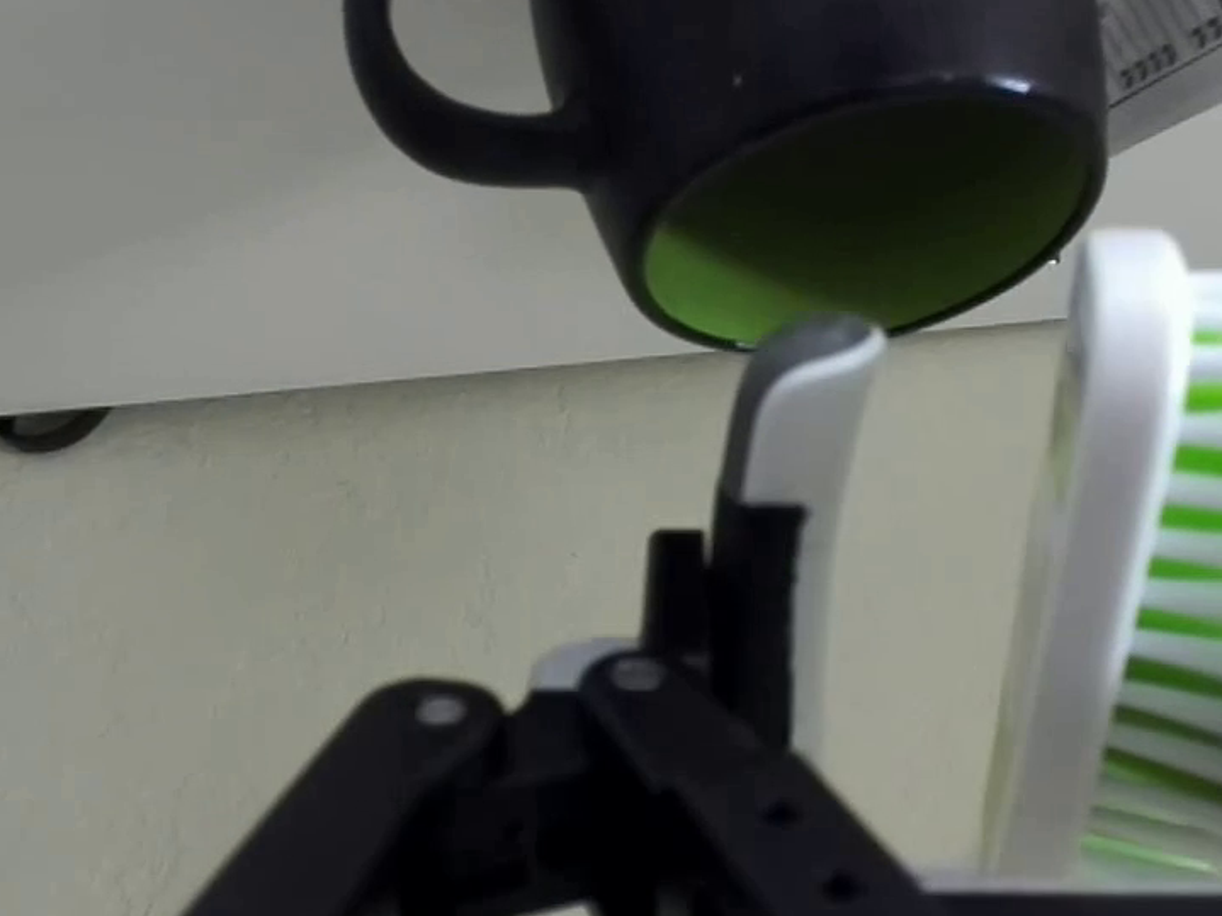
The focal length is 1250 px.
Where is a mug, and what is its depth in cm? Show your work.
Location: (820, 131)
Edge pixels: (362, 97), (1105, 97)
Size in pixels = 1105 − 362 = 743 px
True size ≈ 12.6 cm
Depth = focal length × true size ÷ size in pixels = 1250 × 12.6 ÷ 743 = 21.2 cm
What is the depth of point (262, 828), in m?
0.10
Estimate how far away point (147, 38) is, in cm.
29.5
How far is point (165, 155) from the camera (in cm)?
33.6
